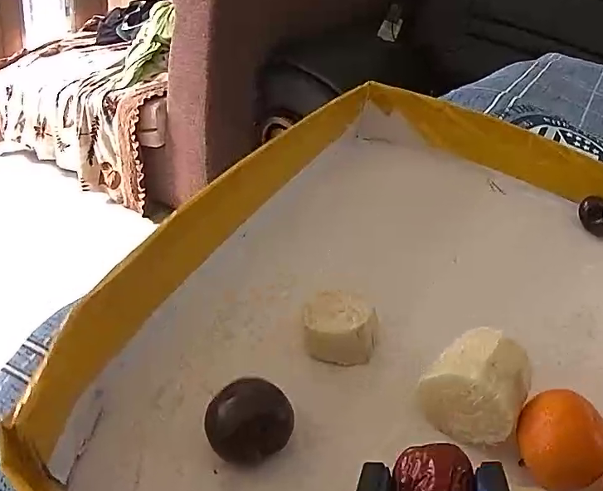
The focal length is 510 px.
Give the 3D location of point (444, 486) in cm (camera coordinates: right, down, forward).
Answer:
(2.9, 5.0, 9.5)

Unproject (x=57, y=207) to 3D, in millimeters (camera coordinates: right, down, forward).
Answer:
(-924, -178, 1767)

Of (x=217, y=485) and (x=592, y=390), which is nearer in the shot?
(x=217, y=485)

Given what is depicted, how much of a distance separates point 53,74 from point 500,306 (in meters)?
2.10

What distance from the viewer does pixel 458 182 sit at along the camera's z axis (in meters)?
0.32

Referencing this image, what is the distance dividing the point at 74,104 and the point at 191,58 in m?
0.65

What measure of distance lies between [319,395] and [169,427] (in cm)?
5.8

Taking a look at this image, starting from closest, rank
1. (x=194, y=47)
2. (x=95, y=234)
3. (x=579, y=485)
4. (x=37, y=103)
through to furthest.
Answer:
1. (x=579, y=485)
2. (x=194, y=47)
3. (x=95, y=234)
4. (x=37, y=103)

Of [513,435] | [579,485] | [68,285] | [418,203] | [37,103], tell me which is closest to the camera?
[579,485]

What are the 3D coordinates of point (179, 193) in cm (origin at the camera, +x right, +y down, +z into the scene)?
(-39.1, -17.1, 159.5)

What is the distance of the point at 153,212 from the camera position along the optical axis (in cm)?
167.7

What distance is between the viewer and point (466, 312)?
22.8 cm

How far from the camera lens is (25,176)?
6.522 ft

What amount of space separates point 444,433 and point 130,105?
154.1 centimetres

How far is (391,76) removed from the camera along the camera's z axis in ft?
4.63

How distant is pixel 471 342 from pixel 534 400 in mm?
31

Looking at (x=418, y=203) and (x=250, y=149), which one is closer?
(x=418, y=203)

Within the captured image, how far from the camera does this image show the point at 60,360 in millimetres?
153

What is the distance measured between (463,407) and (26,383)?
179 mm

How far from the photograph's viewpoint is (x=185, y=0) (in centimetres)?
120.7

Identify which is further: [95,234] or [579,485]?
[95,234]

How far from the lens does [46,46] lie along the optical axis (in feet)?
7.28

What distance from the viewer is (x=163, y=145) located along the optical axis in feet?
5.01
